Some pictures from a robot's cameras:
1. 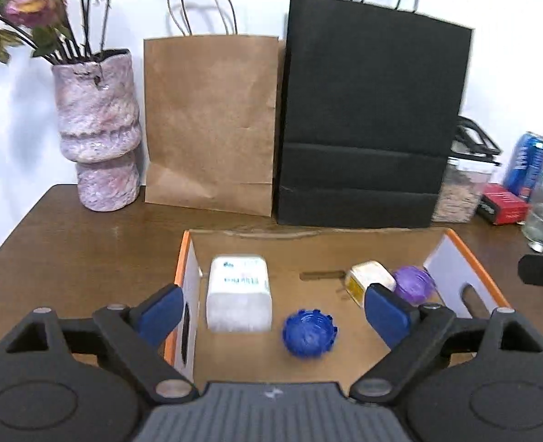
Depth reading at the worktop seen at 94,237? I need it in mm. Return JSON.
{"result_mm": 449}

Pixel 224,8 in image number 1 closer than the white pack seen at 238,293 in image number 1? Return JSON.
{"result": false}

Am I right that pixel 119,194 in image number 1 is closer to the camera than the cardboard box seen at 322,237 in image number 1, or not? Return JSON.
{"result": false}

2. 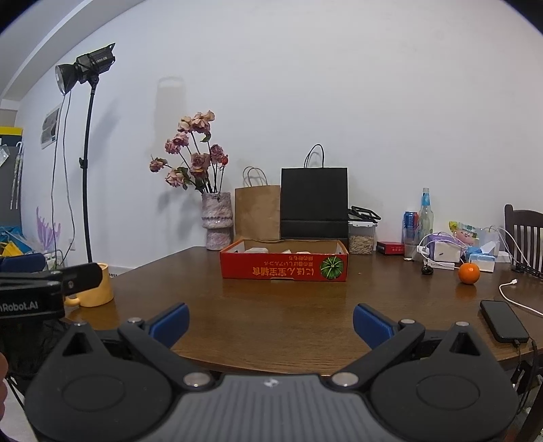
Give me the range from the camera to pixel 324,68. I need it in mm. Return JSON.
{"result_mm": 900}

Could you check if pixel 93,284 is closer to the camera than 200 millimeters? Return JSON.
{"result": true}

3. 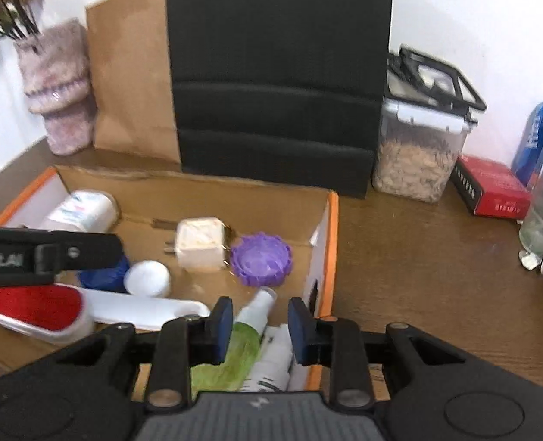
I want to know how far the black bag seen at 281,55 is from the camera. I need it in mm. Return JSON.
{"result_mm": 310}

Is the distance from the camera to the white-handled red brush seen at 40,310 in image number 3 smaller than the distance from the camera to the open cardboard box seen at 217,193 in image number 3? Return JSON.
{"result": true}

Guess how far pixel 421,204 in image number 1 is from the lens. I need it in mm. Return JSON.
{"result_mm": 503}

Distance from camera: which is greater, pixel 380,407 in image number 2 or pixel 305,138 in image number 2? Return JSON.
{"result": "pixel 305,138 in image number 2"}

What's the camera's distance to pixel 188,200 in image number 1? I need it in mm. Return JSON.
{"result_mm": 526}

